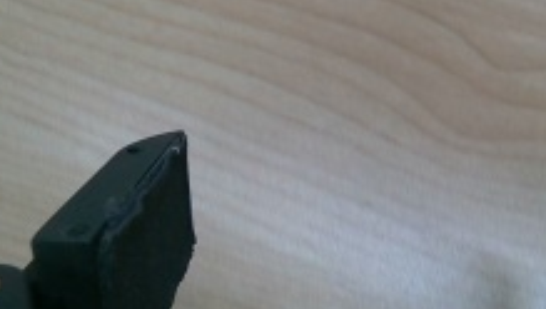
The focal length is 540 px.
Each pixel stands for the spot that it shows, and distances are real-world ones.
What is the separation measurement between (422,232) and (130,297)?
0.081 m

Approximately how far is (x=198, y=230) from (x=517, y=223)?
8.1cm

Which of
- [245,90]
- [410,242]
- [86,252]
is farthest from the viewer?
[245,90]

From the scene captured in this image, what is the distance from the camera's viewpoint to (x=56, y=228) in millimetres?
70

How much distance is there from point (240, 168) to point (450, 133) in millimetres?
58

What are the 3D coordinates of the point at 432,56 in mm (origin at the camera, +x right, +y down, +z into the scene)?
(47, -29, 155)

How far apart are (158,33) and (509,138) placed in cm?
11.0

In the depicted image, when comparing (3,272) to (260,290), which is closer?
(3,272)

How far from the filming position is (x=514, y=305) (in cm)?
12.2

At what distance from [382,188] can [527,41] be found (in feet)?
0.211

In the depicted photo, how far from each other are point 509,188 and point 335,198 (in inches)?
1.77

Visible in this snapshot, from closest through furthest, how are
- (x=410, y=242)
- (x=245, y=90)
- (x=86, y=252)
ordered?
1. (x=86, y=252)
2. (x=410, y=242)
3. (x=245, y=90)

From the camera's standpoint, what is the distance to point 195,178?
15.0 cm

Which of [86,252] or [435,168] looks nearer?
[86,252]

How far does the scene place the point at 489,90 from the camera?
0.482 ft

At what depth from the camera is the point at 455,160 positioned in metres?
0.140

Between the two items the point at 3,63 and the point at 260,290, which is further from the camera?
the point at 3,63

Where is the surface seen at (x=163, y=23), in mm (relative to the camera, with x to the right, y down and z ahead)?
(-34, -42, 176)

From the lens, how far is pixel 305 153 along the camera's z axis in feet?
0.484

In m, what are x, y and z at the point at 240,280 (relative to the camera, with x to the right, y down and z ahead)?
(-0.007, 0.031, 0.135)

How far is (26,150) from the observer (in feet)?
0.533

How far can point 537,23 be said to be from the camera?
0.507 feet

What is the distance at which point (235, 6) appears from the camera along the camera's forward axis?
0.573ft
